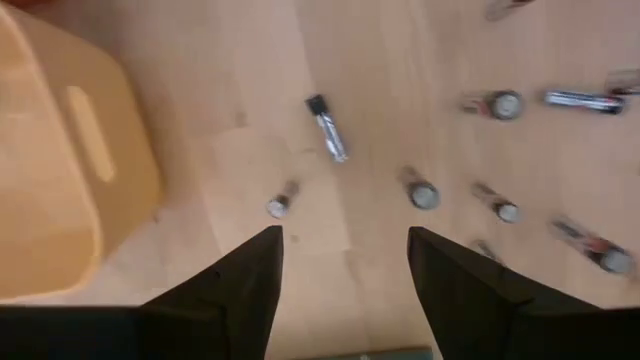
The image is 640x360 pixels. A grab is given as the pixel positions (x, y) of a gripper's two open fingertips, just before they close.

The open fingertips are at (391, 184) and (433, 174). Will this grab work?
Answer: Yes

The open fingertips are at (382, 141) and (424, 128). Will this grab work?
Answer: No

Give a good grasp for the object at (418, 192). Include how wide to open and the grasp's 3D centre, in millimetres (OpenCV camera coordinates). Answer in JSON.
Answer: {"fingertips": [[390, 202], [438, 166]], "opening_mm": 35, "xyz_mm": [54, 0, 192]}

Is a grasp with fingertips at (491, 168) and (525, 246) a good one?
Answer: Yes

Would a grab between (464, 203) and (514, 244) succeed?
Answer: No

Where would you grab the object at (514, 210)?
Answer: [[492, 187], [517, 232]]

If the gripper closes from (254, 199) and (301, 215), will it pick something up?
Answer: Yes

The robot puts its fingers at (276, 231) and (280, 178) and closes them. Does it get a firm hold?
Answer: No

